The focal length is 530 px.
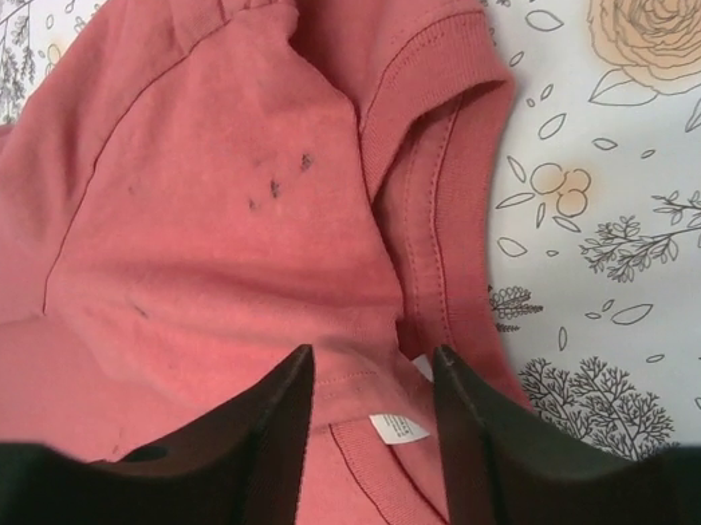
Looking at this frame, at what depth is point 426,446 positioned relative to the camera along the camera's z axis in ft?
0.608

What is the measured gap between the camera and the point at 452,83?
0.143m

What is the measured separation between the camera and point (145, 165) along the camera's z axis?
0.216 metres

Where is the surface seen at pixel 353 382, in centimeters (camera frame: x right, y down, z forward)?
(0.1, 4.1, 18.0)

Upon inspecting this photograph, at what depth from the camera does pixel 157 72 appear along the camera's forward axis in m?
0.199

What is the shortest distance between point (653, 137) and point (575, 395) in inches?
3.04

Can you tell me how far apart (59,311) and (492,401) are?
24.3 centimetres

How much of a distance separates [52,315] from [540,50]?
0.265m

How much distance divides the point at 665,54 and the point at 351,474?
0.174m

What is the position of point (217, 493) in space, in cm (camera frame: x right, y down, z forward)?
(-1.5, 2.7, 6.0)

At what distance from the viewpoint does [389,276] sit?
6.77 inches

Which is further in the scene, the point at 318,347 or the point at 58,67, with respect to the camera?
the point at 58,67

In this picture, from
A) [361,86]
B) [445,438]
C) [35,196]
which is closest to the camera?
[445,438]

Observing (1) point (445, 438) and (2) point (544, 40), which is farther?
(2) point (544, 40)

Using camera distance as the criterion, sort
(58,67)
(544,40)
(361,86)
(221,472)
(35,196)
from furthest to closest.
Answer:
1. (35,196)
2. (58,67)
3. (361,86)
4. (544,40)
5. (221,472)

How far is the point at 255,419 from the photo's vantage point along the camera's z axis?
0.091 meters

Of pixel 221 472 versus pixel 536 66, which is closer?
pixel 221 472

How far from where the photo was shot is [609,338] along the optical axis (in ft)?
0.483

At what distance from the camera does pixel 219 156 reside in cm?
19.6

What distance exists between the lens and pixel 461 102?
151 mm

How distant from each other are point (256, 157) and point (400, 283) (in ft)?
0.220

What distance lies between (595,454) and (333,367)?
11.7 cm

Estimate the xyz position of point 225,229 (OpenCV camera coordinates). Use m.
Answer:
(-0.047, -0.012, 0.205)
